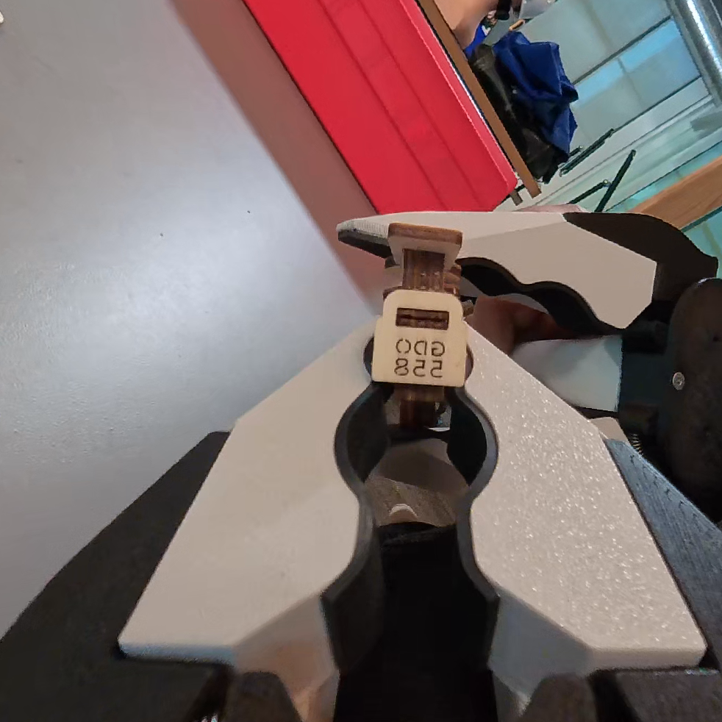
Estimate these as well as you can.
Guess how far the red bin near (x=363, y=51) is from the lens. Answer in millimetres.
approx. 453 mm
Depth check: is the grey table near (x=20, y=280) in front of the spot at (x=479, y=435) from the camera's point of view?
no
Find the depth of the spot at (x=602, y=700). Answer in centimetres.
approx. 5.8 cm
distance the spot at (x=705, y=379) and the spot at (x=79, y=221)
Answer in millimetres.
approx. 209 mm
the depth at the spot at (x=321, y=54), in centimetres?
approx. 46.6 cm
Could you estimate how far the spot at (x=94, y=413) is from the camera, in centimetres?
approx. 16.6 cm
